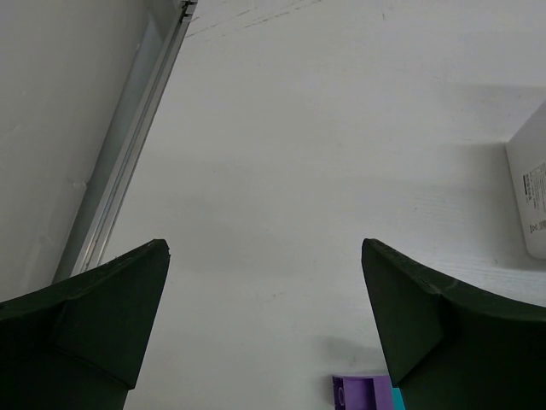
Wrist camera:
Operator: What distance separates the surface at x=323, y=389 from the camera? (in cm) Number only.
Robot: 30.5
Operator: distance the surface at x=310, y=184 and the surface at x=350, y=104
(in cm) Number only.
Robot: 12.6
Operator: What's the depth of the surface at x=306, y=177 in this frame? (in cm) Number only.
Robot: 39.3
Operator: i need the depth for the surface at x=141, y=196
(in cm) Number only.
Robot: 40.1
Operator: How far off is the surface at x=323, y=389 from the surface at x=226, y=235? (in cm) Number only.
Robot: 18.2
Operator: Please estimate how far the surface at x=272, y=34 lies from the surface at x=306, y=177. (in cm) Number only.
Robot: 24.4
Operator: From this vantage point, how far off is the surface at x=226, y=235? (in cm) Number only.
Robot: 37.3
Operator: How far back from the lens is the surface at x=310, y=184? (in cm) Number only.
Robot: 38.9
